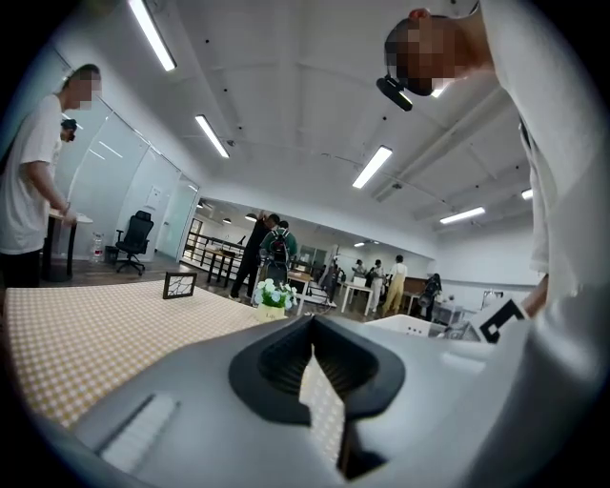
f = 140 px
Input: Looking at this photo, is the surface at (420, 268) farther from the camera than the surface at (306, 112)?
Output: yes
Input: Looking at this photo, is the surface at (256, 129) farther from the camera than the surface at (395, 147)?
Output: yes
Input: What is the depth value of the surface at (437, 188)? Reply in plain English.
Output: The distance from the camera to the surface at (437, 188) is 2.52m.
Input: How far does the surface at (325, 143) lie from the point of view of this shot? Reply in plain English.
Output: The z-distance from the camera to the surface at (325, 143) is 2.75m.
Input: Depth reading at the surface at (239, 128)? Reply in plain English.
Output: From the lens, the surface at (239, 128) is about 2.62m away.
